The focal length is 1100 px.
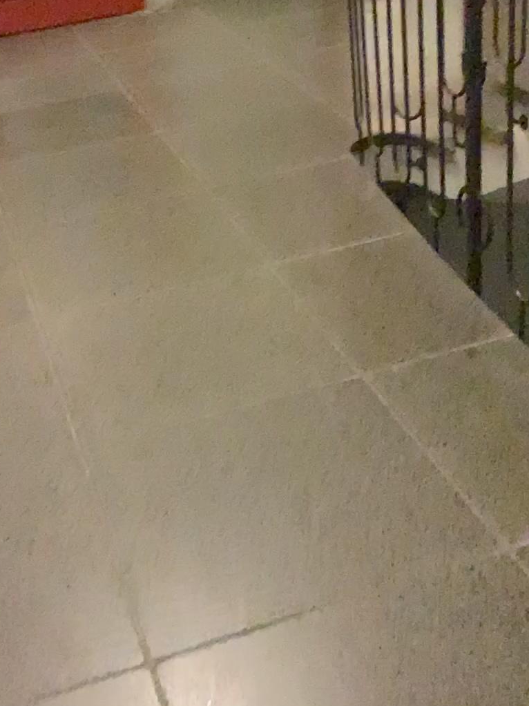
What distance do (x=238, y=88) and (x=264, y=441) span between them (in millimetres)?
2629

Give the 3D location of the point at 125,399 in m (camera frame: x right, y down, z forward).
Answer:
(-0.33, 0.11, 2.64)

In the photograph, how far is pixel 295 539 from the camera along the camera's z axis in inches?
84.9

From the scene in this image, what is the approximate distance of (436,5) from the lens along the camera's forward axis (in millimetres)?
2979

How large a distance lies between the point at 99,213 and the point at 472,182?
1391mm

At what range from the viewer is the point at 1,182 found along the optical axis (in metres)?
3.97

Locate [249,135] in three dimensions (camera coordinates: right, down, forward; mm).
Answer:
(-58, -836, 4177)

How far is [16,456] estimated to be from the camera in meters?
2.48

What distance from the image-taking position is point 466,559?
2.06m

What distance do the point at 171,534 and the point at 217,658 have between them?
354mm

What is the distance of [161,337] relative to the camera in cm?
287

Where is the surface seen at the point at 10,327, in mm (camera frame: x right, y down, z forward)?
(-693, -71, 2990)

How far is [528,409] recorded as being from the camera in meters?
2.44

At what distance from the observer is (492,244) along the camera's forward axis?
275 centimetres

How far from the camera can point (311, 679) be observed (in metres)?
1.85
